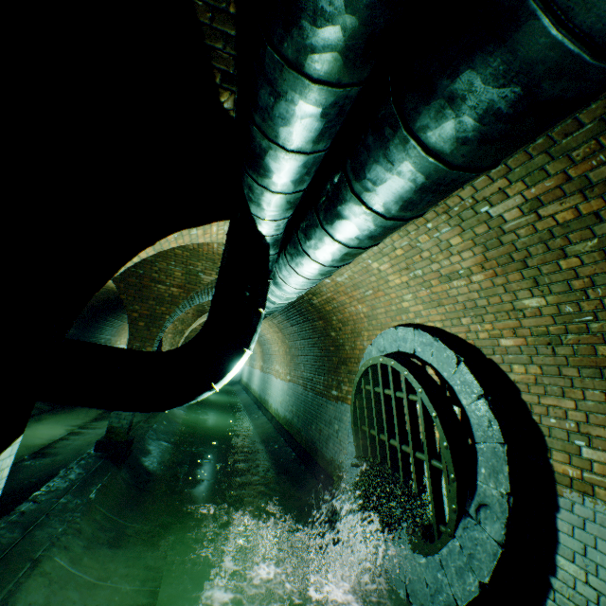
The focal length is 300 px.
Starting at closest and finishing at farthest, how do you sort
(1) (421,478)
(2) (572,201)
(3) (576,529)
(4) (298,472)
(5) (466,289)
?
(2) (572,201)
(3) (576,529)
(5) (466,289)
(1) (421,478)
(4) (298,472)

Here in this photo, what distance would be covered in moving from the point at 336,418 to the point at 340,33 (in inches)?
284

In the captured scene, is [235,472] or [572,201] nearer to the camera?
[572,201]

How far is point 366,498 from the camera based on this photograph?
489cm

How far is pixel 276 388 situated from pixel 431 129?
14.0 m

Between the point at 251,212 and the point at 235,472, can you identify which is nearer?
the point at 251,212

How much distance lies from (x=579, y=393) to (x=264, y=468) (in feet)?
25.2

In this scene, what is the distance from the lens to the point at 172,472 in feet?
23.0

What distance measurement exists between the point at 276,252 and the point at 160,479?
19.5 feet

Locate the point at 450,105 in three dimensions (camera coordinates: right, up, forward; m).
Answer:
(0.51, 0.68, 1.05)

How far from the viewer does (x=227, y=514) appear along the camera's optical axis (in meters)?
5.85

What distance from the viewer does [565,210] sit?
7.33 feet

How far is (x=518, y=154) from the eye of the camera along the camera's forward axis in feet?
7.12

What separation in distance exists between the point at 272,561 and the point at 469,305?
15.8 feet

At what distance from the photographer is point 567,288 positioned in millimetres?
2504

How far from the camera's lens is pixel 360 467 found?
207 inches

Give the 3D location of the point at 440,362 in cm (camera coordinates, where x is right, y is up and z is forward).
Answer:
(172, -74, 378)

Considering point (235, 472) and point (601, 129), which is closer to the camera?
point (601, 129)

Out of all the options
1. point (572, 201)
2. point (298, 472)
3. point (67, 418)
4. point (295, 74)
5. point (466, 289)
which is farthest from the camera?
point (67, 418)

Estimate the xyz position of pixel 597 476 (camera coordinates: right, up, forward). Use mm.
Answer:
(2337, -1381, 2408)

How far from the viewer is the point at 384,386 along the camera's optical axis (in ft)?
15.1

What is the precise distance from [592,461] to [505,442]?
0.62 m

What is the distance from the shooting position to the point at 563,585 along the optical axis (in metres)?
2.48
